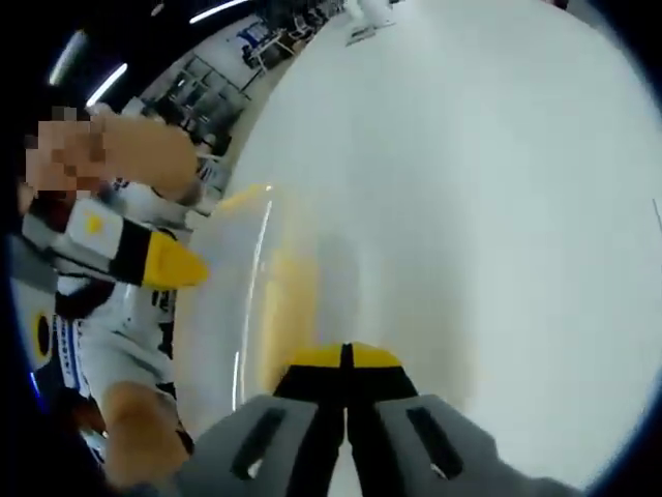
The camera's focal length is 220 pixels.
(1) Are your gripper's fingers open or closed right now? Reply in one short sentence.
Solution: Your gripper's fingers are closed, with their tips together.
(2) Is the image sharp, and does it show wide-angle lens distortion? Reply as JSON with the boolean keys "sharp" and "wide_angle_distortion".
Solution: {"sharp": false, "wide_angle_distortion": true}
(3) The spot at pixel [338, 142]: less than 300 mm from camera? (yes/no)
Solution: Yes.
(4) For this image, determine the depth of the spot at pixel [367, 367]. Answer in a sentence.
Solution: The spot at pixel [367, 367] appears at a camera distance of 85 mm.
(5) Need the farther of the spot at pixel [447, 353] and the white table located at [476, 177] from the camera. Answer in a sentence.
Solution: Of the spot at pixel [447, 353] and the white table located at [476, 177], the one with the larger depth is the white table located at [476, 177].
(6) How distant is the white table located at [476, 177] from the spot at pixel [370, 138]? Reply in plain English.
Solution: Straight-line distance, the spot at pixel [370, 138] to the white table located at [476, 177]: 111 mm.
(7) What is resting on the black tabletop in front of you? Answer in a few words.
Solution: The tabletop is white, not black.
